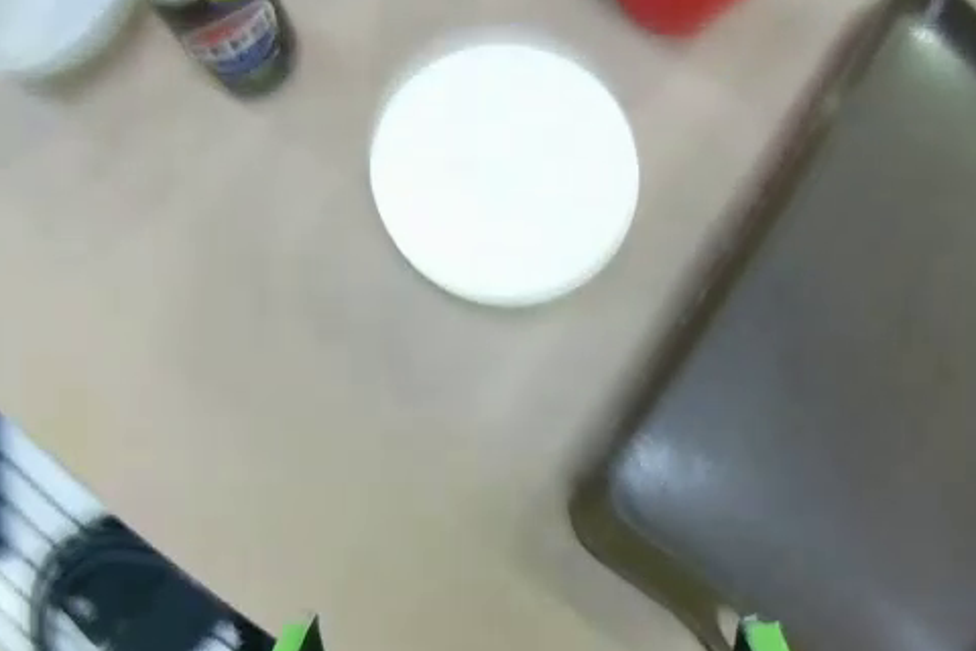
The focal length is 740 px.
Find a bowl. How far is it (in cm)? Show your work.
Location: (505, 173)
Opposite edges: (369, 173), (639, 173)
Apparent span = 639 − 369 = 270 px
Physical span ≈ 11.7 cm
Depth = focal length × physical span ÷ apparent span = 740 × 11.7 ÷ 270 = 32.1 cm
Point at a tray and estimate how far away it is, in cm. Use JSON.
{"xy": [916, 379], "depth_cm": 35.8}
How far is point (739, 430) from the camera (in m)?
0.357
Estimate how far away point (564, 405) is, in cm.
35.5
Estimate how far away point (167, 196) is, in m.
0.341
